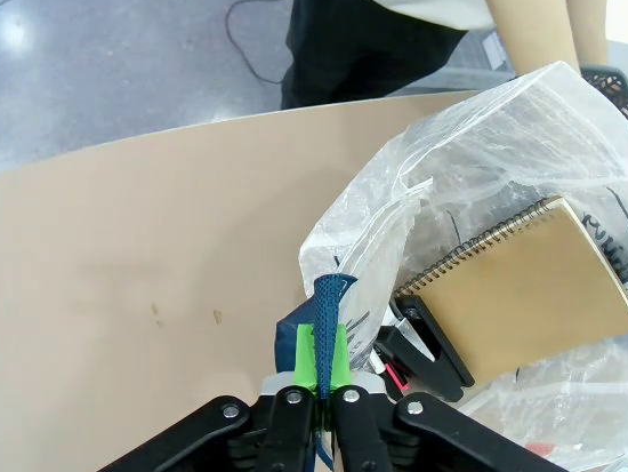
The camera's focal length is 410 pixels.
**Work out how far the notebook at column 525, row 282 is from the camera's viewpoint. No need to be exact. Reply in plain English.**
279mm from the camera.

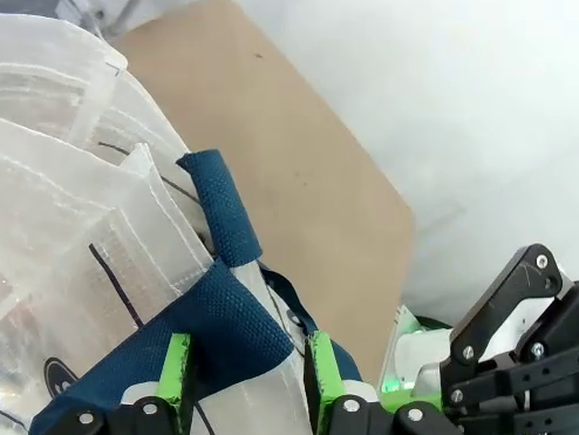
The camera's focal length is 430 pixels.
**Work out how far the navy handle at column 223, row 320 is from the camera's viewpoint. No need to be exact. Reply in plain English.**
136mm from the camera.

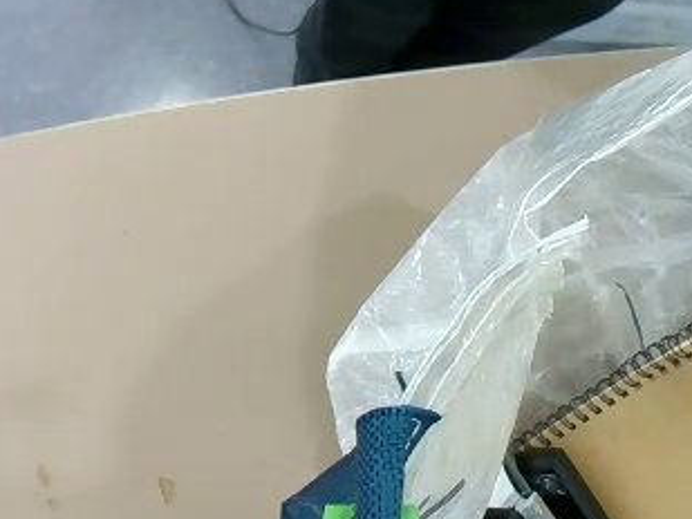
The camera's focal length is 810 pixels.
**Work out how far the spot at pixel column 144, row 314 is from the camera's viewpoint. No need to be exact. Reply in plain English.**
384mm from the camera.

